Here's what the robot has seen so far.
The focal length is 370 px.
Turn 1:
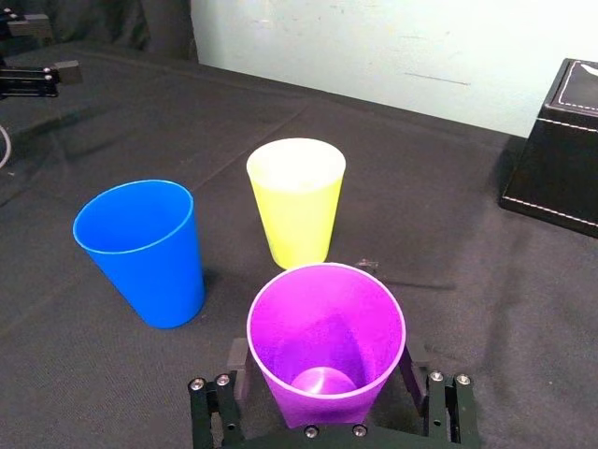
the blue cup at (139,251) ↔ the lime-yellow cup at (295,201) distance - 9.0 cm.
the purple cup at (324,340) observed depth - 19.0 cm.
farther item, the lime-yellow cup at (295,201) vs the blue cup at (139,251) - The lime-yellow cup.
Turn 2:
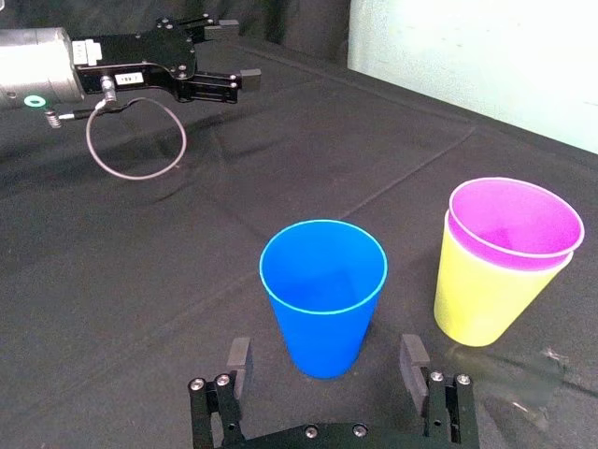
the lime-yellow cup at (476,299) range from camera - 20.0 cm.
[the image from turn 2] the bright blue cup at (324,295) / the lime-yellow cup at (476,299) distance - 9.2 cm.
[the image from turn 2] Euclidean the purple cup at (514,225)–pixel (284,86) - 44.2 cm.
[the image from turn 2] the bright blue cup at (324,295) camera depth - 24.3 cm.
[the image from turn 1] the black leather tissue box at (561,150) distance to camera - 27.5 cm.
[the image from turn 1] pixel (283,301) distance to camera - 17.2 cm.
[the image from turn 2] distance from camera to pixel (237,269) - 29.3 cm.
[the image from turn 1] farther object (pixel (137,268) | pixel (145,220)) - Pixel (145,220).
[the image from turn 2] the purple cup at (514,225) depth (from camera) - 22.0 cm.
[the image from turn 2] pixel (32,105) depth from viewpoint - 29.4 cm.
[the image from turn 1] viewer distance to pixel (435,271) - 27.6 cm.
